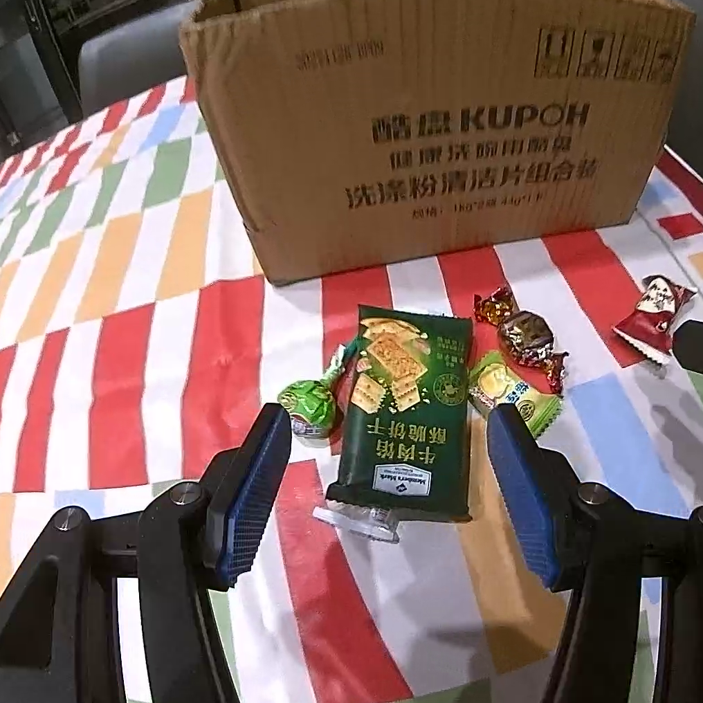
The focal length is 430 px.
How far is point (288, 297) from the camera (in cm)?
22.9
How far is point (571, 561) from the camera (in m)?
0.061
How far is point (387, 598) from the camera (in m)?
0.135
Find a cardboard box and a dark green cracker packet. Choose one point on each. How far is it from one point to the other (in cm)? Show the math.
Cardboard box: at (436, 124), depth ≈ 16.7 cm
Dark green cracker packet: at (405, 422), depth ≈ 15.3 cm
Difference across the image ≈ 12.0 cm
Depth difference = 16.7 - 15.3 = 1.4 cm
Distance = sqrt(difference across the image^2 + depth difference^2) = sqrt(12.0^2 + 1.4^2) = 12.1 cm
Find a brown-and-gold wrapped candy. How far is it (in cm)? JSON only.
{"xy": [522, 339], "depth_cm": 18.4}
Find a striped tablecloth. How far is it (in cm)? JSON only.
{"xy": [131, 332], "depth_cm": 22.3}
